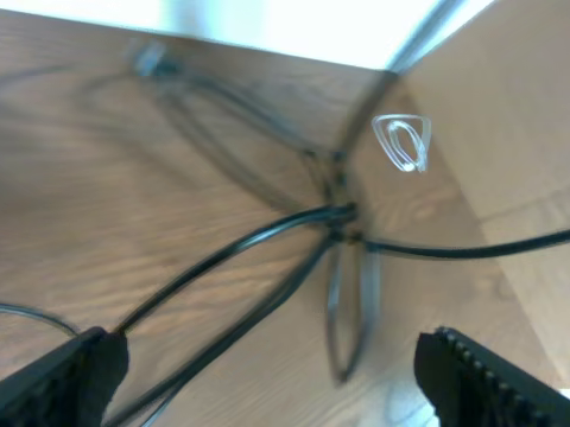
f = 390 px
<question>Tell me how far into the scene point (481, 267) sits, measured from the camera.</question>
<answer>~833 mm.</answer>
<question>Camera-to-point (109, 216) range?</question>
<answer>~355 mm.</answer>
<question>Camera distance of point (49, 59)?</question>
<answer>~377 mm.</answer>
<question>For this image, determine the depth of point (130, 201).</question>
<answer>~374 mm.</answer>
